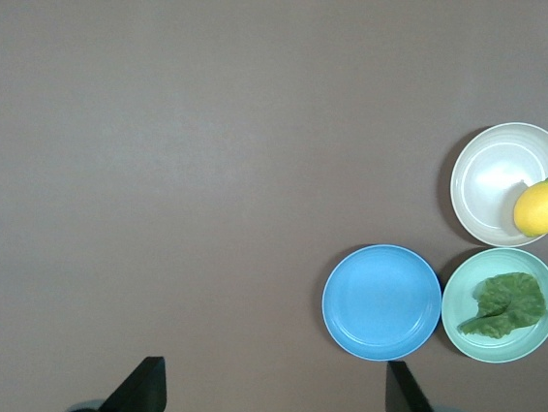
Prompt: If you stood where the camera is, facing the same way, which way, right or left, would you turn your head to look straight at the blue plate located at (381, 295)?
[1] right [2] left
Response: 1

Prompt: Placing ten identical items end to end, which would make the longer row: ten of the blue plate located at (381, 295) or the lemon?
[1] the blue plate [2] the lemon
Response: 1

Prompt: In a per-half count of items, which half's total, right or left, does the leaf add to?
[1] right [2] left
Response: 1

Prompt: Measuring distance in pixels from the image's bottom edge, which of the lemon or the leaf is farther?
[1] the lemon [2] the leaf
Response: 1

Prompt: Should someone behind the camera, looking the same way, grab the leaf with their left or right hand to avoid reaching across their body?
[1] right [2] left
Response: 1

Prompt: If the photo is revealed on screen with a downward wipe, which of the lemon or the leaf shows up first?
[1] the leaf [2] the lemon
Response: 2

